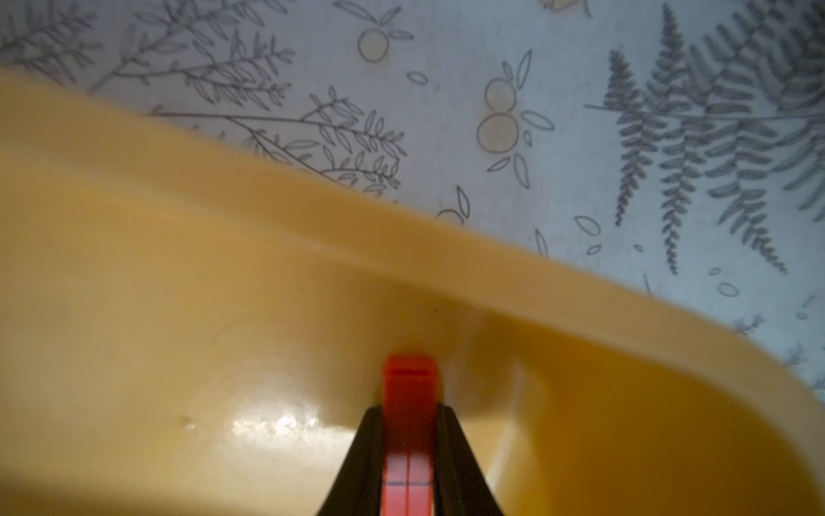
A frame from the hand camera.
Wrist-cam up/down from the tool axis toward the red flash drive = up
